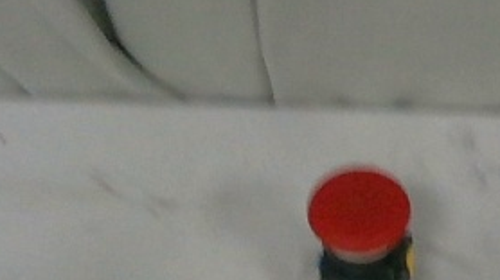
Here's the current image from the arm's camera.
width of the red-capped button (cm): 3.6
